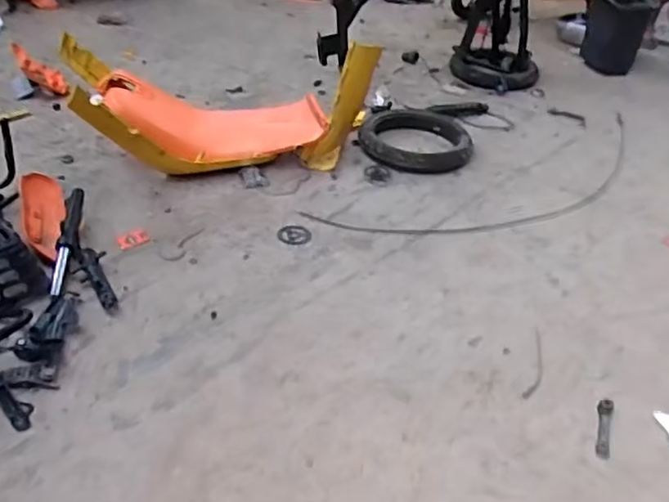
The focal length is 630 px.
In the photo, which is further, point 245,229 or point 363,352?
point 245,229

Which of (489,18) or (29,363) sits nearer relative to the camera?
(29,363)

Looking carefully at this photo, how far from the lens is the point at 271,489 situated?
1009 mm

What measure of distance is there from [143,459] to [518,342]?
0.78m

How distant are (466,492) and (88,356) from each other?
29.07 inches

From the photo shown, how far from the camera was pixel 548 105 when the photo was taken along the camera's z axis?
7.783 ft

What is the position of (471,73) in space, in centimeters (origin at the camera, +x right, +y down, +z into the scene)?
(53.7, -69.4, 247.4)

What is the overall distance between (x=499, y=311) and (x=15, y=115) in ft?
5.34

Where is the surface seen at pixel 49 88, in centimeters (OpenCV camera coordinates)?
(-100.3, -57.1, 222.1)

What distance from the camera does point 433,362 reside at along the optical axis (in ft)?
4.14

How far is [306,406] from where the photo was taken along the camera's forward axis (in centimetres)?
114.4

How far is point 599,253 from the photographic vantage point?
1.64 meters

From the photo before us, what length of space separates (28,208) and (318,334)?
2.638 ft

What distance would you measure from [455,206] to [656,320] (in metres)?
0.60

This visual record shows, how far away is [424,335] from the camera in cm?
131.9

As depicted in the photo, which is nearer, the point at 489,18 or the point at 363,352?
the point at 363,352

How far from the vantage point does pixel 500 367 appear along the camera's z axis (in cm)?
127.4

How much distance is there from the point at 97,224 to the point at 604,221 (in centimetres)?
137.1

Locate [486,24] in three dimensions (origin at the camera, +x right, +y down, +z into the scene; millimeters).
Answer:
(619, -926, 2576)

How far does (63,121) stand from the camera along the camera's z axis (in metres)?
2.01

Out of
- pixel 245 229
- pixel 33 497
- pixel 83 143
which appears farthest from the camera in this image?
pixel 83 143

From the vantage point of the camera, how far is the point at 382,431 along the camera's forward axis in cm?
112.3

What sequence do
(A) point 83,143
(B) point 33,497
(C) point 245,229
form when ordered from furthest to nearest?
(A) point 83,143
(C) point 245,229
(B) point 33,497
